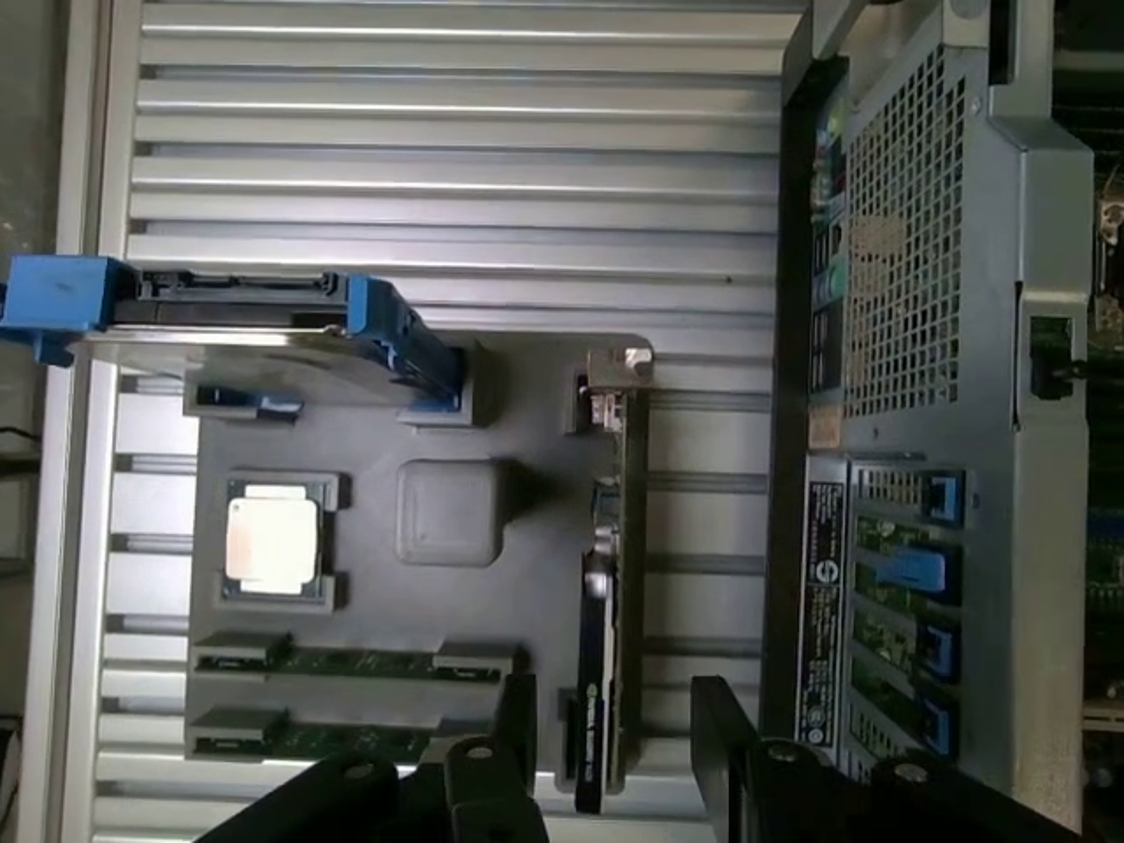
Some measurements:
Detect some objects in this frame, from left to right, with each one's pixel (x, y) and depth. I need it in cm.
- green ram module: [232, 652], 30.6 cm
- green ram module: [241, 734], 30.5 cm
- cpu processor: [278, 531], 31.7 cm
- green ram module: [891, 645], 30.4 cm

